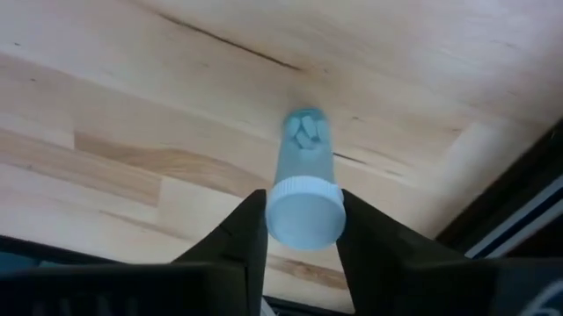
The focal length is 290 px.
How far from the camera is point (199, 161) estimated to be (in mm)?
163

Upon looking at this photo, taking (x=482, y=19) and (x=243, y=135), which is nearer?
(x=482, y=19)

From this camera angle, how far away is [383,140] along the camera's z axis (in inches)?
5.87

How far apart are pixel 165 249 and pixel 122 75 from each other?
5.38 inches

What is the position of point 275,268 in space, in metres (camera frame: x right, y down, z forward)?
(-0.003, 0.083, 0.211)

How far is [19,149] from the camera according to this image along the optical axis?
0.161m

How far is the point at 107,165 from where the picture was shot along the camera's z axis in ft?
0.546

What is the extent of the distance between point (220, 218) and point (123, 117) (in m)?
0.086

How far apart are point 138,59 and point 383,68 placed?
0.110 m

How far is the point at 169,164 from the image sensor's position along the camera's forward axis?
0.165m

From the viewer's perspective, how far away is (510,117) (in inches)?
5.42

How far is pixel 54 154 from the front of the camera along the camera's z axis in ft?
0.534

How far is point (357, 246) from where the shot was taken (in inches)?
3.22

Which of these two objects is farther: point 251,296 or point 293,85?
point 293,85

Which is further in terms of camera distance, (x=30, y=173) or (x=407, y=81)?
(x=30, y=173)

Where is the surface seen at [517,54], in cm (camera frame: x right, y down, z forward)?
(10.1, -4.3, 12.0)

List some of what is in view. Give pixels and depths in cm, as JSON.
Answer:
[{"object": "pale blue bottle", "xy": [304, 162], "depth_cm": 10.1}]

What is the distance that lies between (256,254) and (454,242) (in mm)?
156
